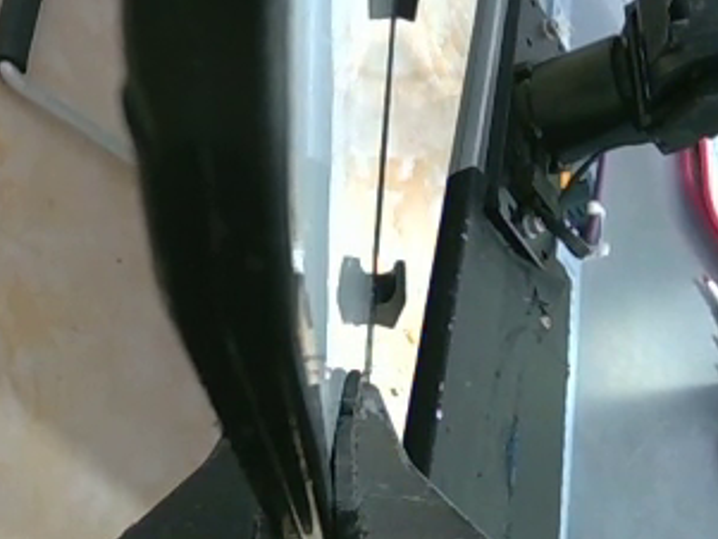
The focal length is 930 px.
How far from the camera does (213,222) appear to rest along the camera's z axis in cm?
5.4

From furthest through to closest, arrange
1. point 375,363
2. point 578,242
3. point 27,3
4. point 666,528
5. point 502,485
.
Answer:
point 666,528, point 578,242, point 502,485, point 375,363, point 27,3

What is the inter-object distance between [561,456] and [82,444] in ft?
1.030

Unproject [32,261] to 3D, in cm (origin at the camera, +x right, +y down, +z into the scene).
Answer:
(-8.6, -0.2, 24.0)

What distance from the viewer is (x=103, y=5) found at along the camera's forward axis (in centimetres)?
28.3

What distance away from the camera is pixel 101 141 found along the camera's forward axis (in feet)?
0.888

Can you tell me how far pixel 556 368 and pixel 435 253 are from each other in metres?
0.116

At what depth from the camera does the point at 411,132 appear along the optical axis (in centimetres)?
44.5

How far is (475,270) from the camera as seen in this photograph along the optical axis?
1.498 feet

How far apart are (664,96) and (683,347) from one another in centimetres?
30.6

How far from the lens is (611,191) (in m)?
0.673

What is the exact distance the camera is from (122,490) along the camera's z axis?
0.248 meters

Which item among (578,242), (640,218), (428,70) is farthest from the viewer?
(640,218)

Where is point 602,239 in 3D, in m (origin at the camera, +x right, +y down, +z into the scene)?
(0.161, -0.019, 0.628)

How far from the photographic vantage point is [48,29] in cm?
26.2

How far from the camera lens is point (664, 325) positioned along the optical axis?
2.321 feet

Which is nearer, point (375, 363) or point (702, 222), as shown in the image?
point (375, 363)

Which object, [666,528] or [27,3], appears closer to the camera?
[27,3]

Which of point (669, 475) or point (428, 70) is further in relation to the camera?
point (669, 475)

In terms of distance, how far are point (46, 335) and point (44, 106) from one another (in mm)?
65

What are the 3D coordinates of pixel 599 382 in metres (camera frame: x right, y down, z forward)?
(0.144, 0.068, 0.567)

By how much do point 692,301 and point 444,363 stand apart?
45.1 cm

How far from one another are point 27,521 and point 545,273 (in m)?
0.365
